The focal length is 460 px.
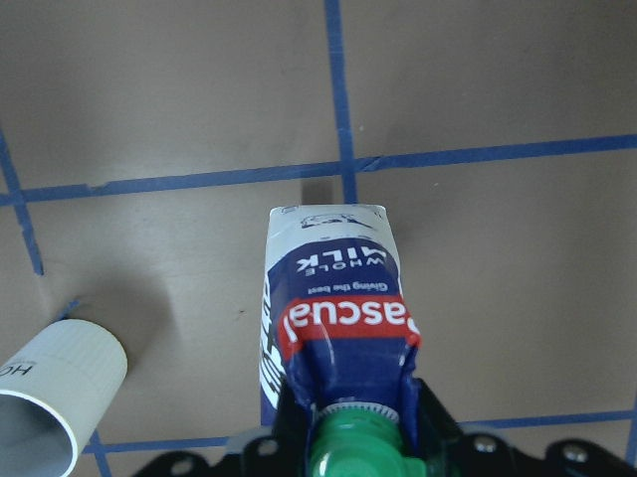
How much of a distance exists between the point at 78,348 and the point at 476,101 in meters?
0.340

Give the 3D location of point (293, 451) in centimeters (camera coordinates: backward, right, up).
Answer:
(-11.0, -0.7, -5.2)

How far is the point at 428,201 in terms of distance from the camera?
0.339 metres

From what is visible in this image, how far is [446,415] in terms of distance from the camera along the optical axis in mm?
123

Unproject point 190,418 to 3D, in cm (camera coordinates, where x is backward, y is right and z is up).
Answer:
(-40.9, -11.9, -16.4)

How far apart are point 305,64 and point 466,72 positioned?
4.26 inches

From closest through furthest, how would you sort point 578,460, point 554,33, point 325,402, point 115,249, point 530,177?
point 578,460 → point 325,402 → point 554,33 → point 530,177 → point 115,249

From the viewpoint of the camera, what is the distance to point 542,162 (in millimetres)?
329

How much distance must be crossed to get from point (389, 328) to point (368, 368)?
14 mm

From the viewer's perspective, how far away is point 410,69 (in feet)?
1.011

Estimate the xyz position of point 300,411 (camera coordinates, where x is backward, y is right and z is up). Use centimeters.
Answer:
(-13.3, -0.7, -5.1)

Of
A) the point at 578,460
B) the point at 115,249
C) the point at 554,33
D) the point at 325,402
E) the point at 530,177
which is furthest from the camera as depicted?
the point at 115,249

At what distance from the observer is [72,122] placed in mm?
322

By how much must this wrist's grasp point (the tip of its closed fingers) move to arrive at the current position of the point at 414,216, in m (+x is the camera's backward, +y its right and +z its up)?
(-0.183, 0.056, 0.074)

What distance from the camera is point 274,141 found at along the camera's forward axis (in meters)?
0.325

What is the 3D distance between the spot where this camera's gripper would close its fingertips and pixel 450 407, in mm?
277

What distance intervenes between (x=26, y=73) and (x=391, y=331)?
31.2 cm

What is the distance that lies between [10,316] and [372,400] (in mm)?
360

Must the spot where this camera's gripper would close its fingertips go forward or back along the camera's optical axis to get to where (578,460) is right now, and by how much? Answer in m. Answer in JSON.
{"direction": "back", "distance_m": 0.058}

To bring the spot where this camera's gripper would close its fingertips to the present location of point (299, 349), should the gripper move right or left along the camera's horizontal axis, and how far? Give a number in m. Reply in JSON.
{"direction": "left", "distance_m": 0.019}

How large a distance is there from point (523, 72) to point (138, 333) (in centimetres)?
35.2

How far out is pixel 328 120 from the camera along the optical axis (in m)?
0.320

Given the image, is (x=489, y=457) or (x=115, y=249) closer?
(x=489, y=457)

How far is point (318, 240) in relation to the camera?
0.644 feet

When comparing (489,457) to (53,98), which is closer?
(489,457)

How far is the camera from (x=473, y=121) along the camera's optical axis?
0.320 m

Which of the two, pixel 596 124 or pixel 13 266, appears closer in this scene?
pixel 596 124
